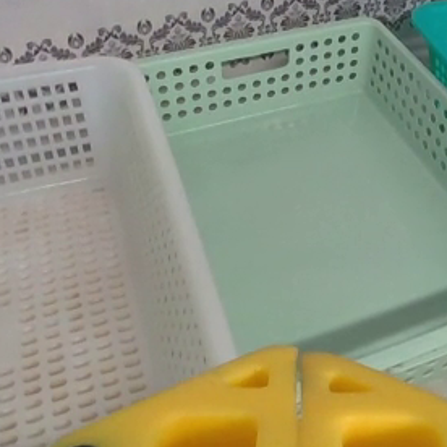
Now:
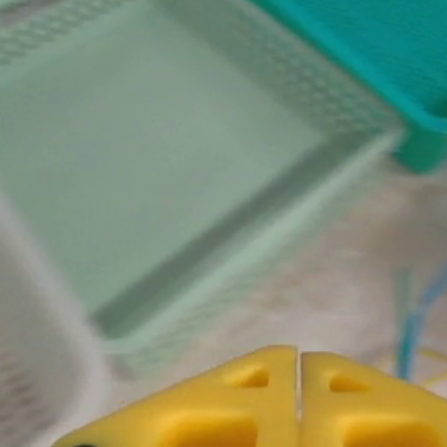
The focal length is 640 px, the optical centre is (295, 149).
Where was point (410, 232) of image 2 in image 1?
out of view
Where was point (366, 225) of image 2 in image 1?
out of view
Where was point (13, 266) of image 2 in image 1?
[182, 286]
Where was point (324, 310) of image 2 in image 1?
out of view
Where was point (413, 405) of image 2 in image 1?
on the gripper
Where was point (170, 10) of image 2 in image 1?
[379, 101]
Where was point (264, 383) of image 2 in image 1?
on the gripper
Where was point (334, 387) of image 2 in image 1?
on the gripper
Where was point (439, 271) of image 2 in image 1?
out of view
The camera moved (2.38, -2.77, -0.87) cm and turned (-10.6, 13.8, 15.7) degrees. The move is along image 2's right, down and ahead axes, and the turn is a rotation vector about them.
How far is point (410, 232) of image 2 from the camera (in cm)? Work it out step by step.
In image 1: out of view, so can't triangulate
Depth ≈ 48.8 cm
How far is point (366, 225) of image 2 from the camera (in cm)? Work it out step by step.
In image 1: out of view, so can't triangulate
Depth ≈ 49.1 cm
